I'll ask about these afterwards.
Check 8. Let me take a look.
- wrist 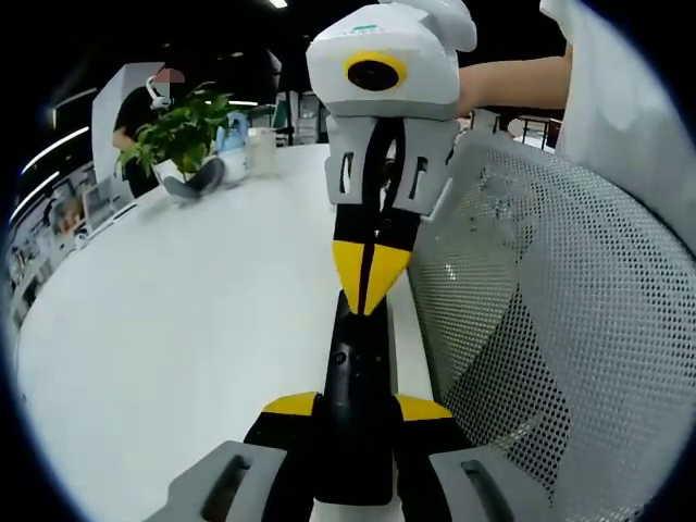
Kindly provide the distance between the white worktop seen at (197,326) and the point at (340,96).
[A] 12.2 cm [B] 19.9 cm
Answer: [B]
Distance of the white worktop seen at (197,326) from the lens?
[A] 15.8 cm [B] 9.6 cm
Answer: [A]
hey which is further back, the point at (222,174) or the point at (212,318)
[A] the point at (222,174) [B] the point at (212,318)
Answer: [A]
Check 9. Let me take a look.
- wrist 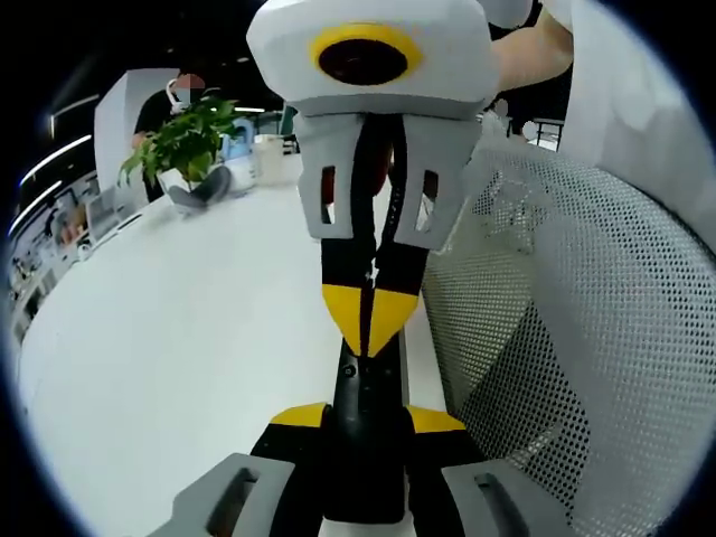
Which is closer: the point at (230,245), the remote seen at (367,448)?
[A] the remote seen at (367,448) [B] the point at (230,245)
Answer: [A]
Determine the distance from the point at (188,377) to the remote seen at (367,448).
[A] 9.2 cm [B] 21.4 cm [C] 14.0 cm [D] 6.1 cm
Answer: [C]
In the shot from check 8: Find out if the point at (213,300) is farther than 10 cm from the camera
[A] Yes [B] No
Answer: [A]
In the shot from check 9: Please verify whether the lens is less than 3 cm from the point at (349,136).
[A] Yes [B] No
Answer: [B]
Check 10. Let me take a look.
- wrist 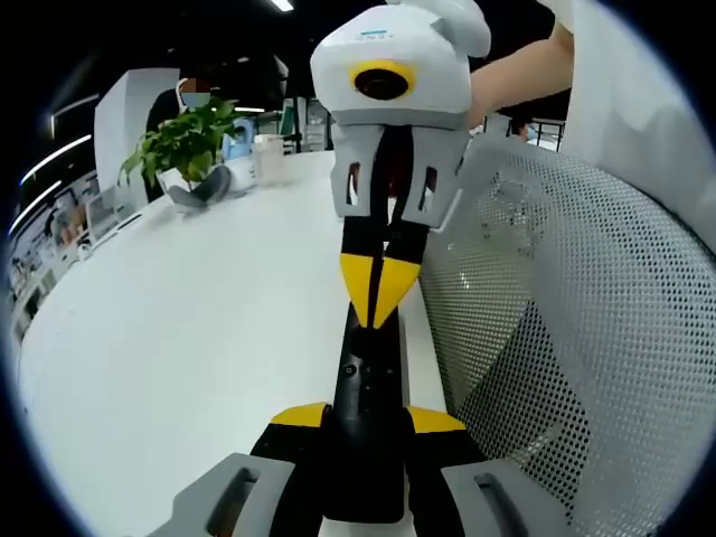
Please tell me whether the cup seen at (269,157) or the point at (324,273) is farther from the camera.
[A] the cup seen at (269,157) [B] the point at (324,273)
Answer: [A]
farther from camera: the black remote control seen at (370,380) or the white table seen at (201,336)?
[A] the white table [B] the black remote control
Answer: [A]
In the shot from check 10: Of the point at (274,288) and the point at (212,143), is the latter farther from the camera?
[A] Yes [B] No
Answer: [A]
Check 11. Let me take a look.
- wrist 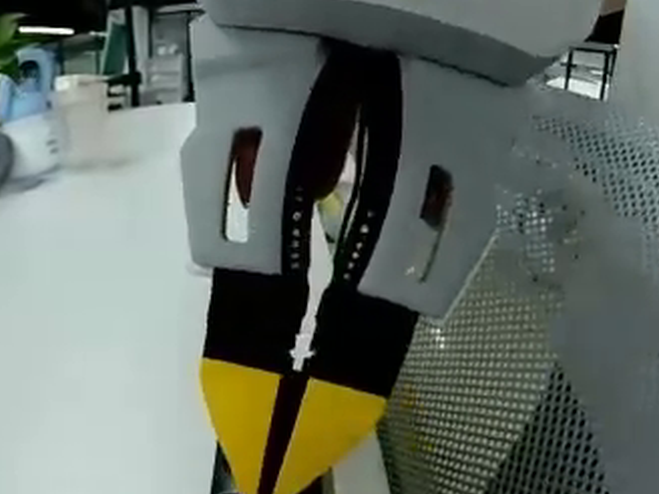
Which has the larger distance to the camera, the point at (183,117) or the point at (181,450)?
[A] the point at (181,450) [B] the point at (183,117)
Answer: [B]
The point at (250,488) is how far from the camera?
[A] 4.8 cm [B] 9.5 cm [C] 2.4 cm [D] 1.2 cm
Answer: [B]
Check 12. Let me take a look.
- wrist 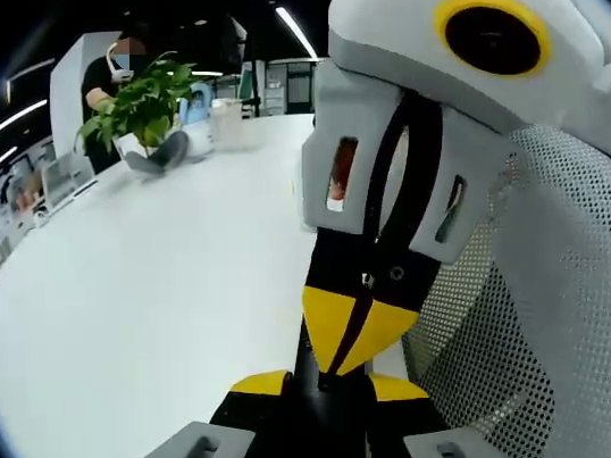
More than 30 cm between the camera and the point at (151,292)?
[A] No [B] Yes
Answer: [A]
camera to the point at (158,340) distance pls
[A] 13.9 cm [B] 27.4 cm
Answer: [A]
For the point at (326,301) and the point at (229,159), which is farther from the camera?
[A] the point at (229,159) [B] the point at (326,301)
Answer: [A]
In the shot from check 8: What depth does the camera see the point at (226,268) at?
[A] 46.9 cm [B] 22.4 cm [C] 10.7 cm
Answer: [B]
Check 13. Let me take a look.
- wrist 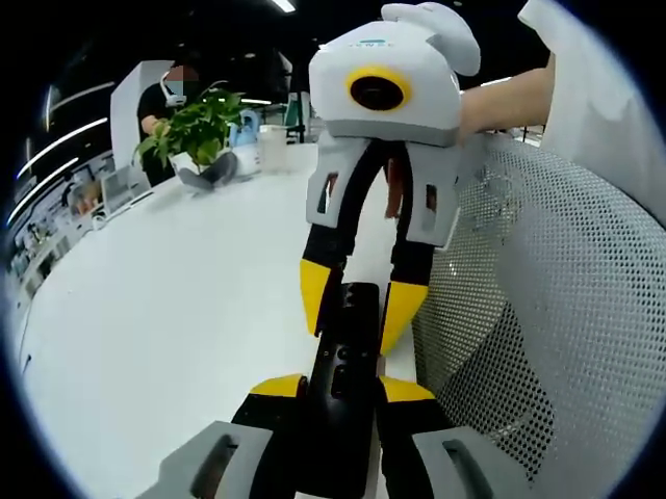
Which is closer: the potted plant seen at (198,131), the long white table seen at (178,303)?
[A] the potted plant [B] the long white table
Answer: [B]
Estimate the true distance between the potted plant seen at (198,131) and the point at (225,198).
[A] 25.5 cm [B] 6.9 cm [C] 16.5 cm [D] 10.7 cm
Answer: [A]
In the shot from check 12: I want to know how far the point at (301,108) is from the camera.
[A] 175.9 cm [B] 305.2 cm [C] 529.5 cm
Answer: [C]
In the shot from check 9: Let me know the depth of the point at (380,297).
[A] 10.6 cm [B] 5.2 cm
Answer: [A]
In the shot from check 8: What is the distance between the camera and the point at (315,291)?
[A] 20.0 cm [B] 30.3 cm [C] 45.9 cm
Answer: [A]
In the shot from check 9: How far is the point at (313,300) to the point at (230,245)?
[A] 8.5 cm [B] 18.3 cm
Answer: [B]
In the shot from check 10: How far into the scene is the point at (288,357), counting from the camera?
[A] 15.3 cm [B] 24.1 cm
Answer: [A]
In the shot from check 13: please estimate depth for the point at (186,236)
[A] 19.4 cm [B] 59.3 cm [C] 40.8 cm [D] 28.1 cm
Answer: [D]
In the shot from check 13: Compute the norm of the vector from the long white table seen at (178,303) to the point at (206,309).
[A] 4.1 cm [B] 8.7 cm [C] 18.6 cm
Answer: [A]
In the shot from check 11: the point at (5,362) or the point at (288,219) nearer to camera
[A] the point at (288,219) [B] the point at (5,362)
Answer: [A]
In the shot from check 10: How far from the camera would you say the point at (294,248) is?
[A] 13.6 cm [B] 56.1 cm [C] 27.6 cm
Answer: [C]
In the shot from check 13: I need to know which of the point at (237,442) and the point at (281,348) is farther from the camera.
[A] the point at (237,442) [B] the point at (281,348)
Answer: [B]
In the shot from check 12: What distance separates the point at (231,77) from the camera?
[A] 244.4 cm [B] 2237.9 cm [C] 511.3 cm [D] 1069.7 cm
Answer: [C]
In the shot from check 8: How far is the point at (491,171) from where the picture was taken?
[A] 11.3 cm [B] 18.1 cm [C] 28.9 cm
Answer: [B]
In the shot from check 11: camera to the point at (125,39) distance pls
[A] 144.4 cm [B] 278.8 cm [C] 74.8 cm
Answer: [A]
